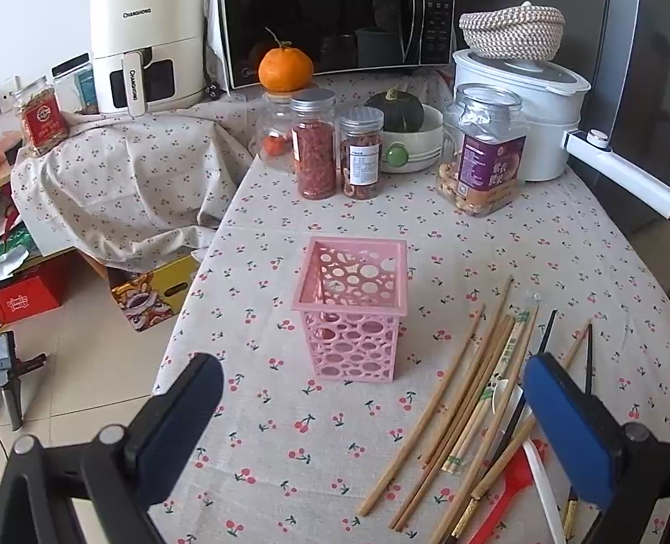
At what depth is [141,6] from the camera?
0.428m

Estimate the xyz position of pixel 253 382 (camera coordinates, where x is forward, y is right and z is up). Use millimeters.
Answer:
(305, -74, -98)

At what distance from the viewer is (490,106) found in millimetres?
366

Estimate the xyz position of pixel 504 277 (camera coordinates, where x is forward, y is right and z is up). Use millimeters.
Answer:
(377, 192, -8)

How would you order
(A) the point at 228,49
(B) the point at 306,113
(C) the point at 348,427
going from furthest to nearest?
(A) the point at 228,49
(B) the point at 306,113
(C) the point at 348,427

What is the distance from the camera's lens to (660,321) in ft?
0.957

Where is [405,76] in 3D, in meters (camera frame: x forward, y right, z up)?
(0.678, 0.143, 0.418)

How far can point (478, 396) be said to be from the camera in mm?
275

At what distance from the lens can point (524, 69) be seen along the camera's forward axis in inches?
17.18

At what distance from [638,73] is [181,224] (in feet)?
3.133

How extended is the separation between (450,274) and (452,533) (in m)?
0.272

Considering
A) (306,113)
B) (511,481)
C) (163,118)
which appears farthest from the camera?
(163,118)

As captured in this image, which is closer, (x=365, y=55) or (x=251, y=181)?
(x=251, y=181)

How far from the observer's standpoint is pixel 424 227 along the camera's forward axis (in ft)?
1.470

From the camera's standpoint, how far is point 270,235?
0.450 m

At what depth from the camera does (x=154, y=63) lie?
1.680 ft

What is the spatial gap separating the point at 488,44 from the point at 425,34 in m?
0.201

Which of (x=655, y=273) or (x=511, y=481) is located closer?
(x=511, y=481)

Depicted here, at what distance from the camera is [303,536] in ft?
0.671

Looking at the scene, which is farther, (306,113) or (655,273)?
(655,273)

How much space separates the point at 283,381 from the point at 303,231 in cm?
20.7

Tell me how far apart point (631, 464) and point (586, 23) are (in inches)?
29.76

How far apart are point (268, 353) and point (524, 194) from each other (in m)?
0.439
